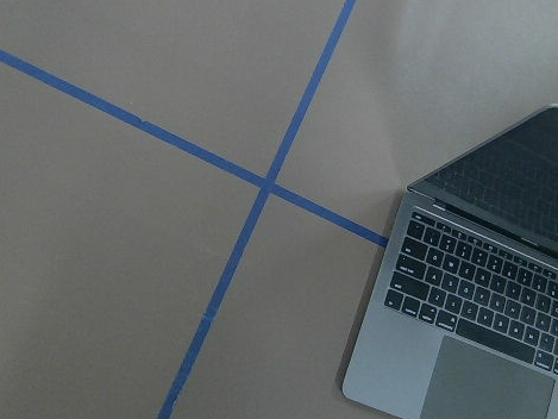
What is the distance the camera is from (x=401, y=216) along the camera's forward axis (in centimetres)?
56.4

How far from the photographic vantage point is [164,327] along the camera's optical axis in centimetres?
50.5

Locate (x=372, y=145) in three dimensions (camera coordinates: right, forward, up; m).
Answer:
(0.098, 0.573, 0.066)

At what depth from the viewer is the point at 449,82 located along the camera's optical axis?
60.2cm

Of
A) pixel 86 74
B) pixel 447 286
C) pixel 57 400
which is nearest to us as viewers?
pixel 57 400

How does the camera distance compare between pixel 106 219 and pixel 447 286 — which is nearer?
pixel 106 219

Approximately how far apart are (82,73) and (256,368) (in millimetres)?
320

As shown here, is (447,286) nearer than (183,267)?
No

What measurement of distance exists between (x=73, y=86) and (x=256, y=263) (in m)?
0.238

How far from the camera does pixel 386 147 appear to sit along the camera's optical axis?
57.6 centimetres

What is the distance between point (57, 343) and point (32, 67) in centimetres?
25.0

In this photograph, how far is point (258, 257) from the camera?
0.531m

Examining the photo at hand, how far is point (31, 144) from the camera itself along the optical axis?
49.7 cm

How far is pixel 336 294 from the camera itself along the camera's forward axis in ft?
1.784

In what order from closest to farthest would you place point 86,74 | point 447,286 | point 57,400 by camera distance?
1. point 57,400
2. point 86,74
3. point 447,286

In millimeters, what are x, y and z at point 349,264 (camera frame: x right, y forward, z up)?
(70, 551, -55)

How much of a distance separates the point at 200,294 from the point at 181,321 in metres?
0.030

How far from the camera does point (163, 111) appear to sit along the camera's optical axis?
0.528 meters

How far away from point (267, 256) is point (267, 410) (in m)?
0.141

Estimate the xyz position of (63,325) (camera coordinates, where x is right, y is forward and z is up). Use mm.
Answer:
(-187, 486, -101)

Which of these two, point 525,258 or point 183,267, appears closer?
point 183,267

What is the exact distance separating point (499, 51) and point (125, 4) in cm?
41.1

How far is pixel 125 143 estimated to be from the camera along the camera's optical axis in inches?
20.32
